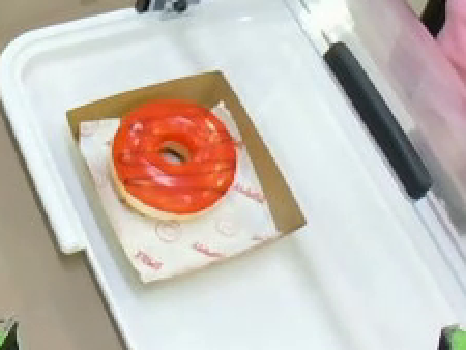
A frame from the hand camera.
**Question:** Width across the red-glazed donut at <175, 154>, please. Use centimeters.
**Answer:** Close to 8.6 centimeters.

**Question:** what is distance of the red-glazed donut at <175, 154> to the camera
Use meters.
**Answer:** Its depth is about 0.533 meters.

